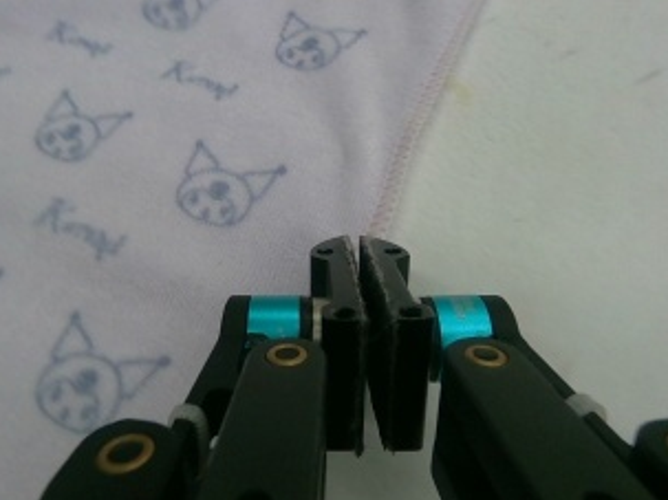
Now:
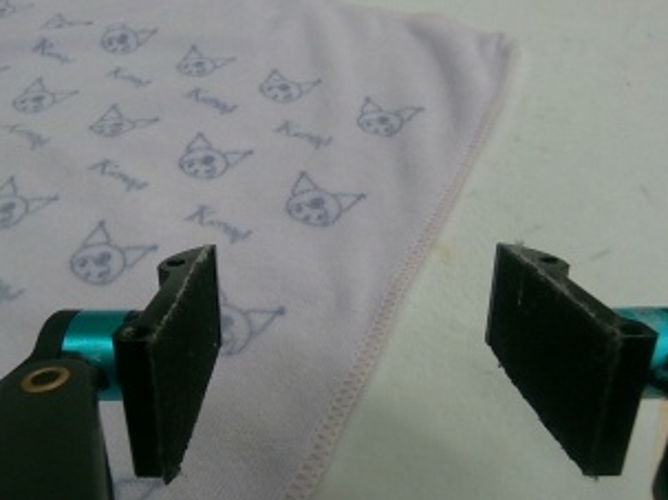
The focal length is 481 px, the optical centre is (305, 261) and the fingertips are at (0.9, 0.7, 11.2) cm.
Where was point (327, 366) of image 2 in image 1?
[341, 227]
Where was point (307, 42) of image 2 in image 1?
out of view
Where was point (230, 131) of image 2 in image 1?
out of view
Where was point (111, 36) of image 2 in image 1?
out of view
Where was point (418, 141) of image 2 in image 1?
out of view
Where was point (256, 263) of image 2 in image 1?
[248, 119]
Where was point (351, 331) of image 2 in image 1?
[364, 185]
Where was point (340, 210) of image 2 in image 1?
[338, 48]
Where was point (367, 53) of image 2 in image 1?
out of view
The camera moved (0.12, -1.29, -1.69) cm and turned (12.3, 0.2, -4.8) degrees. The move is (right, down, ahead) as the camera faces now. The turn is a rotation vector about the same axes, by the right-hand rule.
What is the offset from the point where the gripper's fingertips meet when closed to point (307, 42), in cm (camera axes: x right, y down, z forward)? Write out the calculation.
Match in image 1: out of view, so can't triangulate
Depth ≈ 26.2 cm
Right of the camera = (x - centre x) * depth / focal length = (307 - 305) * 26.2 / 481 = 0.1 cm
Down from the camera = (y - centre y) * depth / focal length = (42 - 261) * 26.2 / 481 = -11.9 cm
From the fingertips = (right, down, depth) - fingertips = (0.1, -11.9, 26.2) - (0.9, 0.7, 11.2) = (-0.8, -12.6, 15.0) cm
If I closed now, would that point be between the fingertips? no
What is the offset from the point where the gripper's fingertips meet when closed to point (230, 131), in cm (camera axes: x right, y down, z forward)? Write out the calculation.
Match in image 1: out of view, so can't triangulate
Depth ≈ 21.5 cm
Right of the camera = (x - centre x) * depth / focal length = (230 - 305) * 21.5 / 481 = -3.4 cm
Down from the camera = (y - centre y) * depth / focal length = (131 - 261) * 21.5 / 481 = -5.8 cm
From the fingertips = (right, down, depth) - fingertips = (-3.4, -5.8, 21.5) - (0.9, 0.7, 11.2) = (-4.3, -6.5, 10.3) cm
If I closed now, would that point be between the fingertips? no
